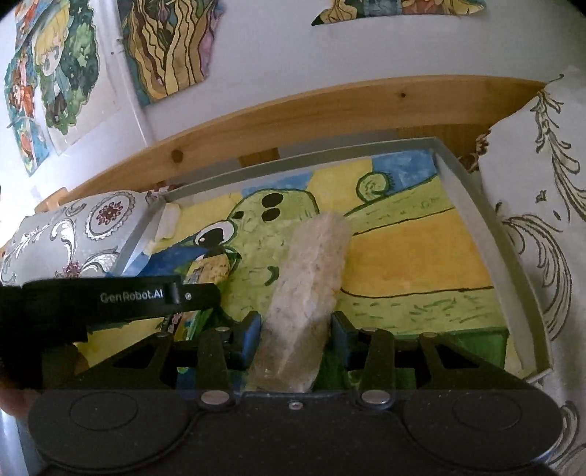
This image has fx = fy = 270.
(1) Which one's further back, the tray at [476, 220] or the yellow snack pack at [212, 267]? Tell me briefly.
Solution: It would be the yellow snack pack.
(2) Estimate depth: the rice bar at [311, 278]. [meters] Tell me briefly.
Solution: The camera is 0.144 meters from the rice bar at [311, 278].
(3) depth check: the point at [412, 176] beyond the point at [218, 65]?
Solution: no
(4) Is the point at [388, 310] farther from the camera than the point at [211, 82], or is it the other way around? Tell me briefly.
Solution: The point at [211, 82] is farther.
